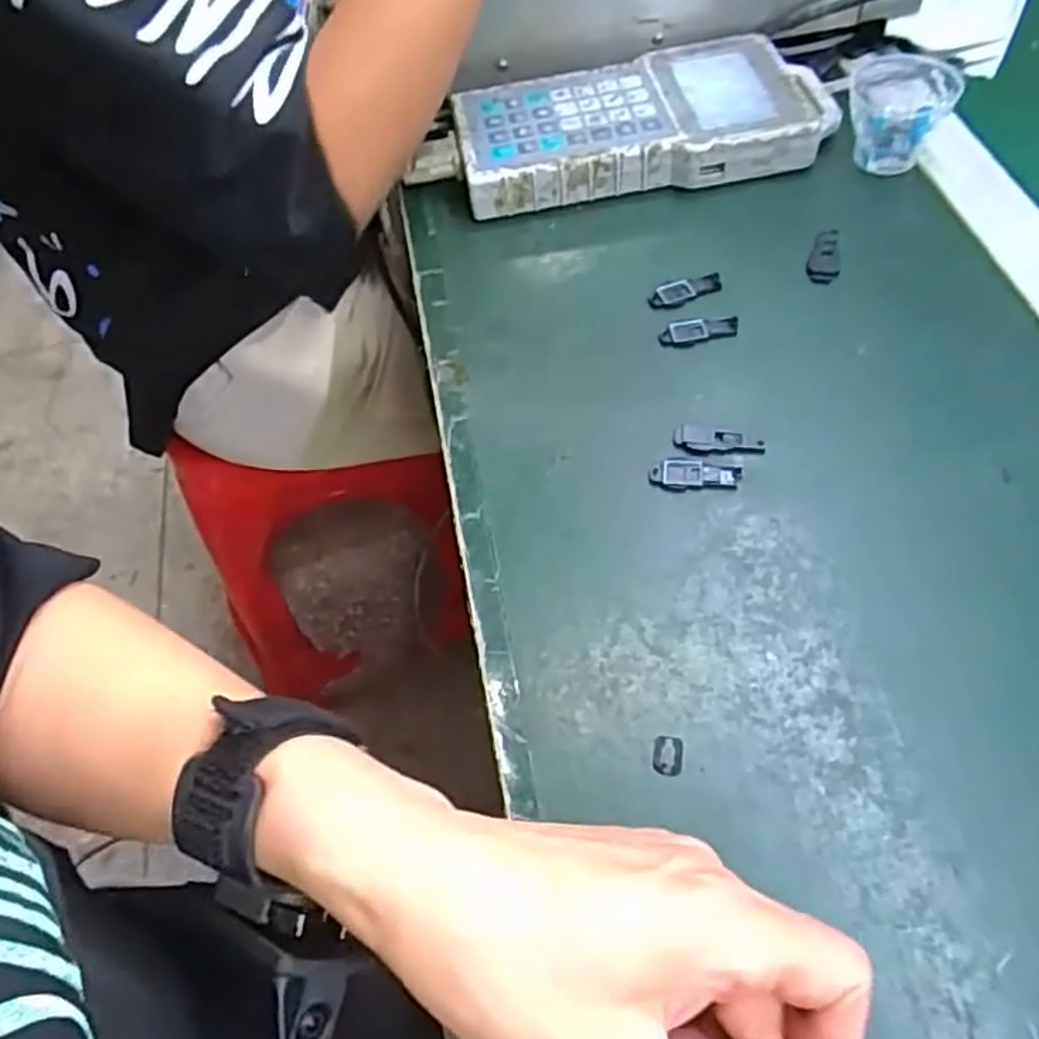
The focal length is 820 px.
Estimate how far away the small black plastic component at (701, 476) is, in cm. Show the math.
Edge pixels: (648, 475), (742, 475)
Real span ≈ 4.2 cm
Apparent span = 742 - 648 = 94 px
Depth = focal length × real span / apparent span = 820 × 4.2 / 94 = 36.6 cm
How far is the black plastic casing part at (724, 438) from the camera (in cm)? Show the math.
Edge pixels: (673, 437), (765, 447)
Real span ≈ 4.3 cm
Apparent span = √((765 - 673)² + (447 - 437)²) = 93 px
Depth = focal length × real span / apparent span = 820 × 4.3 / 93 = 37.9 cm
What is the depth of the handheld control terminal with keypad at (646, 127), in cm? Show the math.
Edge pixels: (461, 168), (834, 98)
Real span ≈ 23.2 cm
Apparent span = √((834 - 461)² + (168 - 98)²) = 380 px
Depth = focal length × real span / apparent span = 820 × 23.2 / 380 = 50.1 cm
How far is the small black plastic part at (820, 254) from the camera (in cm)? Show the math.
Edge pixels: (824, 231), (824, 285)
Real span ≈ 3.0 cm
Apparent span = 285 - 231 = 54 px
Depth = focal length × real span / apparent span = 820 × 3.0 / 54 = 45.6 cm
